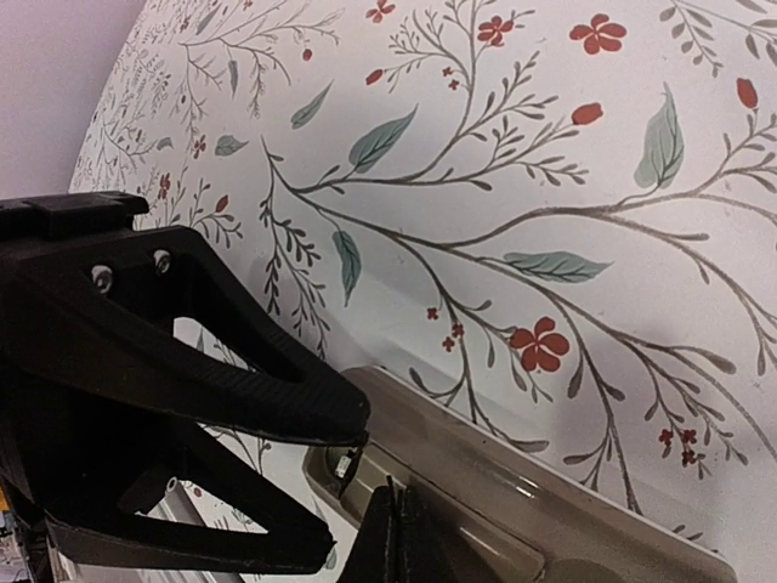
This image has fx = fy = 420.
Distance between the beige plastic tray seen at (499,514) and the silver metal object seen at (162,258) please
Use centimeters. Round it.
10 centimeters
